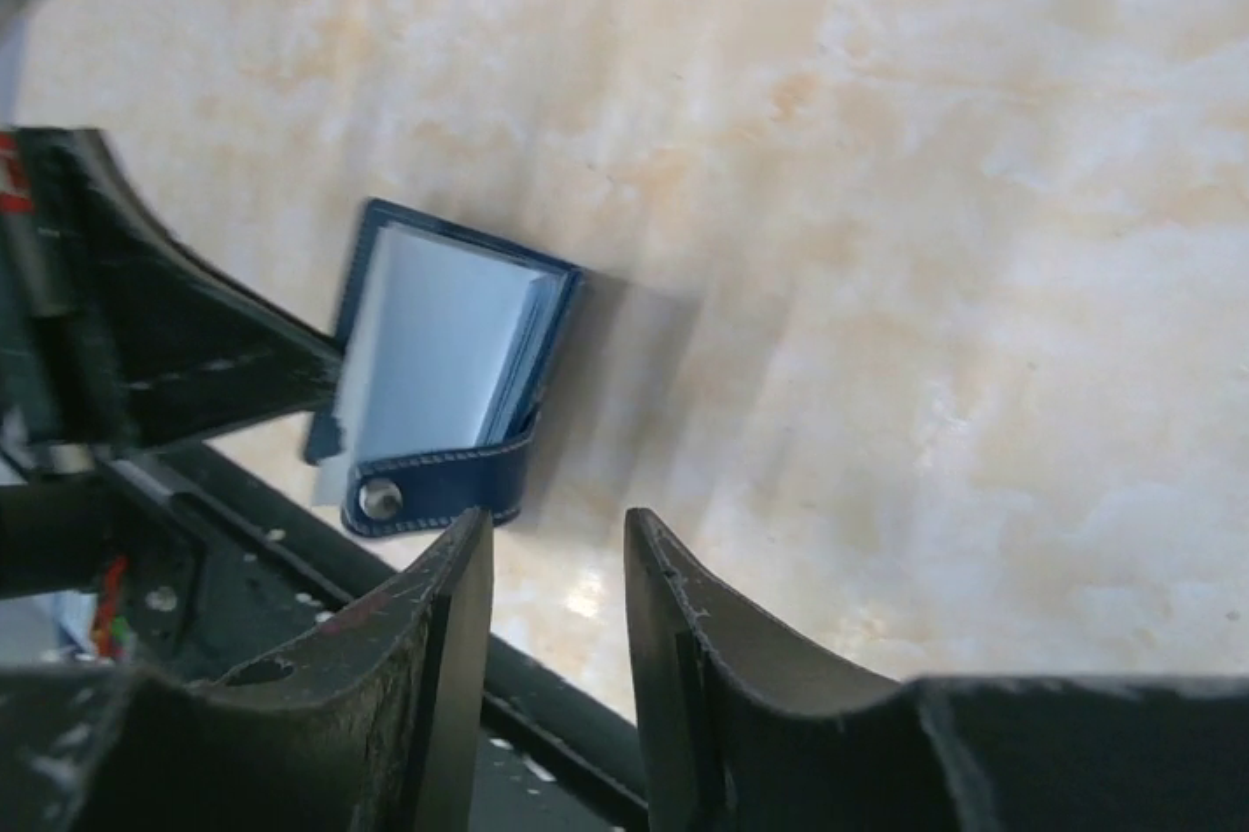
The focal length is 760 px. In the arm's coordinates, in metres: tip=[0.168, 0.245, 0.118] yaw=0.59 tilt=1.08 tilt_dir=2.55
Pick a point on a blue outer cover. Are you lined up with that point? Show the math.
Blue outer cover: at (456, 480)
Where the gripper would land if it went straight down: (754, 507)
Error right in the image ≈ -0.045 m
Error up in the image ≈ 0.008 m
Image right, in the arm's axes = (cos(yaw), sin(yaw)) = (cos(0.59), sin(0.59)) = (0.831, 0.556)
Image up, in the arm's axes = (-sin(yaw), cos(yaw)) = (-0.556, 0.831)
Move = error right × image right + error up × image up = -0.045 × (0.831, 0.556) + 0.008 × (-0.556, 0.831) = (-0.042, -0.018) m
Target = tip + move = (0.168, 0.245) + (-0.042, -0.018) = (0.126, 0.227) m
Length of the move = √((-0.042)² + (-0.018)²) = 0.046 m
Lined up (within 0.02 m)? 0.046 ≥ 0.02, so no
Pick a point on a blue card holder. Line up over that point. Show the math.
Blue card holder: at (456, 298)
Where the gripper would land if it went straight down: (754, 507)
Error right in the image ≈ -0.065 m
Error up in the image ≈ 0.060 m
Image right, in the arm's axes = (cos(yaw), sin(yaw)) = (cos(0.59), sin(0.59)) = (0.831, 0.556)
Image up, in the arm's axes = (-sin(yaw), cos(yaw)) = (-0.556, 0.831)
Move = error right × image right + error up × image up = -0.065 × (0.831, 0.556) + 0.060 × (-0.556, 0.831) = (-0.087, 0.014) m
Target = tip + move = (0.168, 0.245) + (-0.087, 0.014) = (0.081, 0.259) m
Length of the move = √((-0.087)² + 0.014²) = 0.088 m
Lined up already (within 0.02 m)? 0.088 ≥ 0.02, so no
